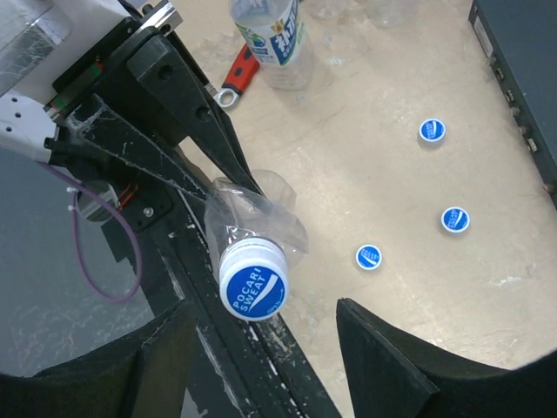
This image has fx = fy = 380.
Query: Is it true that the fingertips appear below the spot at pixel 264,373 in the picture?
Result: No
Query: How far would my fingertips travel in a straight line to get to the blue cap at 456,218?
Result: Roughly 34.0cm
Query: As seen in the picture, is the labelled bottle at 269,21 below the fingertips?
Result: No
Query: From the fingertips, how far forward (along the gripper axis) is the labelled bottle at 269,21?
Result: Roughly 34.2cm
